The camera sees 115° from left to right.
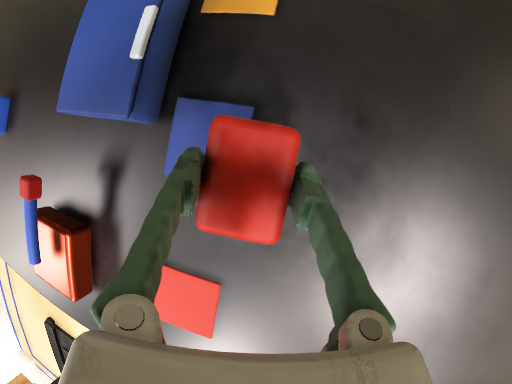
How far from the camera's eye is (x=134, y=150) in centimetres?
28.7

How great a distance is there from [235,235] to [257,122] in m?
0.074

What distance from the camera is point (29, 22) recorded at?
31.8 cm

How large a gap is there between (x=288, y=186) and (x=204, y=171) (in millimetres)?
55

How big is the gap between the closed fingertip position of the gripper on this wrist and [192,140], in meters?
0.117

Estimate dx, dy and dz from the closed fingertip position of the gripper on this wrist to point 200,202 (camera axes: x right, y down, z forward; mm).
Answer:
(-30, 17, -12)

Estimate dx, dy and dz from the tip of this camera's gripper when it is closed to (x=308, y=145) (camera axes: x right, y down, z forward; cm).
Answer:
(5.8, -3.6, 7.2)

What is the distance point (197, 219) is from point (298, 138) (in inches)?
3.32

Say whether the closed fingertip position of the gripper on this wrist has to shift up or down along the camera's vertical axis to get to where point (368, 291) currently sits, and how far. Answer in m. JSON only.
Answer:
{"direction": "down", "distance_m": 0.050}

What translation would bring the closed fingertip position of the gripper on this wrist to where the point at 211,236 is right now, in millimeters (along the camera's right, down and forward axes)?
(-44, 60, 103)

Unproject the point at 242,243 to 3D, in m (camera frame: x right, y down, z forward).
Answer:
(-0.015, 0.056, 0.273)

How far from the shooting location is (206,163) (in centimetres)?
16.1

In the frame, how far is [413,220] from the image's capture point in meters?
0.235

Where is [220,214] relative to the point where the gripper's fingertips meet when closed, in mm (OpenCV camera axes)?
(-17, 25, -13)

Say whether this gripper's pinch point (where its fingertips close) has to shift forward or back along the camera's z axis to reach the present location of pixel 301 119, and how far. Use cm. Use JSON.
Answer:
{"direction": "forward", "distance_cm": 7.0}

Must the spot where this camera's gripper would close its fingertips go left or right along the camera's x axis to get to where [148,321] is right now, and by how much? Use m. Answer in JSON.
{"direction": "left", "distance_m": 0.025}

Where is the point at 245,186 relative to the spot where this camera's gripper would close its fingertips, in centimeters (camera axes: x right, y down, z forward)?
(0.0, 0.7, -1.6)

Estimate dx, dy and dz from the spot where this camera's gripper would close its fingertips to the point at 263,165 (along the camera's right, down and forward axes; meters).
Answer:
(0.011, -0.006, -0.019)

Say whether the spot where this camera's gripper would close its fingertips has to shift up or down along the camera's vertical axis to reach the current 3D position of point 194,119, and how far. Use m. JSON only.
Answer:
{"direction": "up", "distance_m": 0.067}

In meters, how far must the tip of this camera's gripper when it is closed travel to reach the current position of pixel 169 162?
0.135
